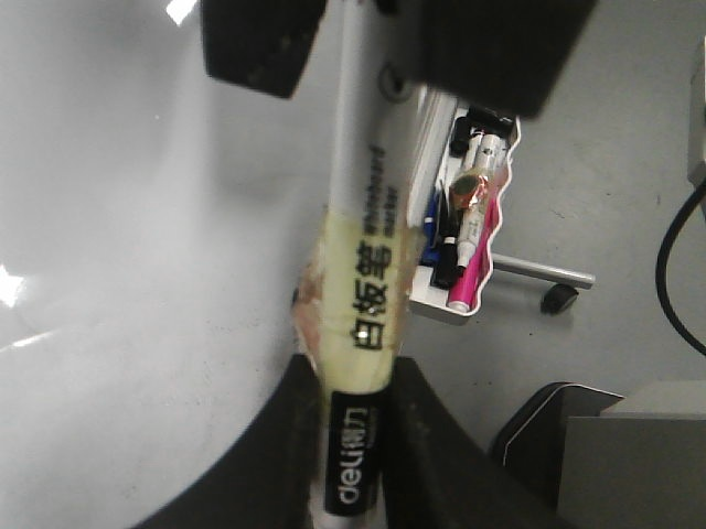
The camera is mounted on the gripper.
### Does the photo show a pen? Return a boolean.
true

### How far apart, point to point, are point (543,163) and point (423,348) (metres)?
around 0.509 meters

